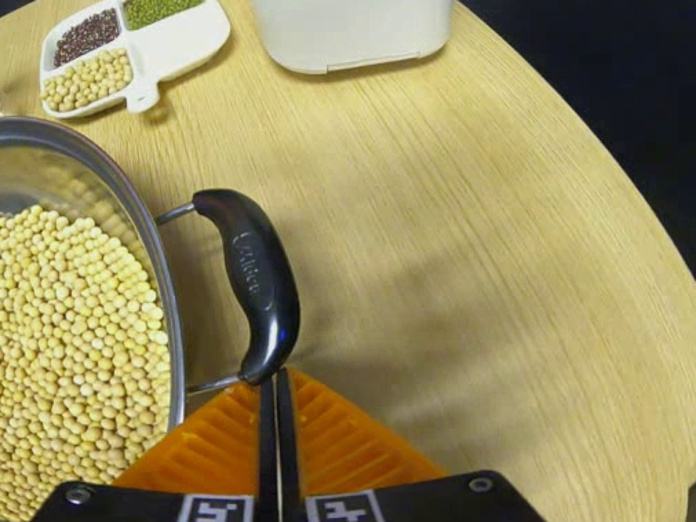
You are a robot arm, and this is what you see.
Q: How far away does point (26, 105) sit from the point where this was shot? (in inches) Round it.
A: 10 inches.
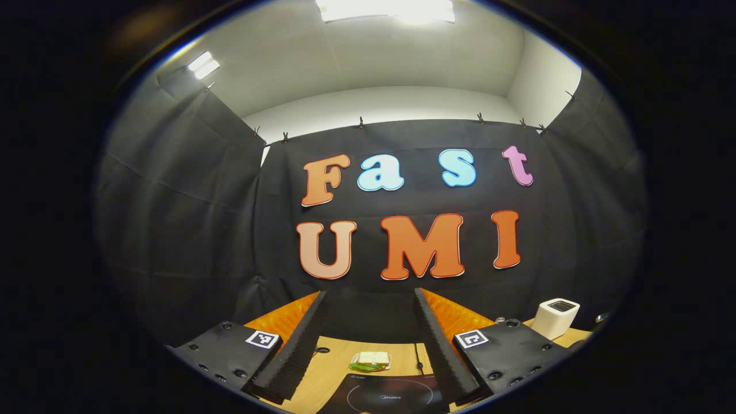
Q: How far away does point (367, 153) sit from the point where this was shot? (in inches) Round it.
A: 38 inches.
